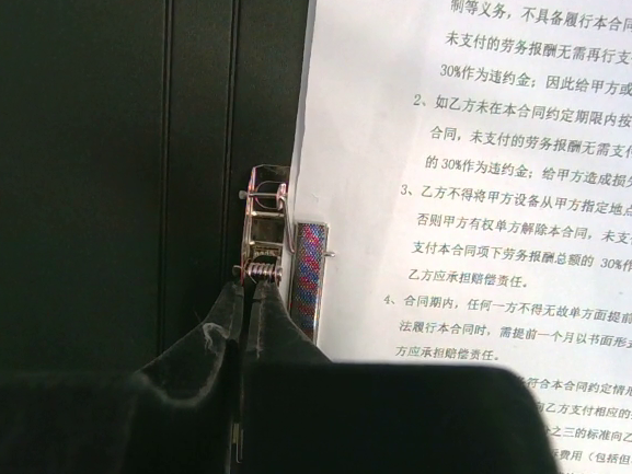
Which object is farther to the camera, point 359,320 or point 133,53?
point 359,320

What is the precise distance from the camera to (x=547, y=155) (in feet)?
0.50

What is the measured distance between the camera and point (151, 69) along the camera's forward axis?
13.8 centimetres

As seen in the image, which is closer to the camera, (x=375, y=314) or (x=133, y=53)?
(x=133, y=53)

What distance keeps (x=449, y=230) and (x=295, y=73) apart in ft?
0.22

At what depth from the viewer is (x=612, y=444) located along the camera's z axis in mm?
177

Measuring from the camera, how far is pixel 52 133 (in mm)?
139

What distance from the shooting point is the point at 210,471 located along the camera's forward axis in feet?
0.19

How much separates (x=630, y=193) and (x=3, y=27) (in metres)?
0.20

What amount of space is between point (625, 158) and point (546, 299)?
50 millimetres

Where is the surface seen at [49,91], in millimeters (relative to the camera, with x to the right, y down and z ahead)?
(-80, -44, 136)

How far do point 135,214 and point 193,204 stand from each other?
19 millimetres

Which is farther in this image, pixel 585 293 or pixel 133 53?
pixel 585 293

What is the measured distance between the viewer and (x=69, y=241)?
5.76 inches

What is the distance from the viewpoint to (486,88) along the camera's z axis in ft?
0.48

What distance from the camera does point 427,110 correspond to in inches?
5.73

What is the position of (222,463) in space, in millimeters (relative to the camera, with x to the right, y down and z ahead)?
(-13, 30, 62)

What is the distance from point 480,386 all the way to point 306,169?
0.12 m

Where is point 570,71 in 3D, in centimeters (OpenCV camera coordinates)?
(7.5, -4.9, 14.7)

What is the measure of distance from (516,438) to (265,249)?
12.2 cm

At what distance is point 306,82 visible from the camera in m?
0.14
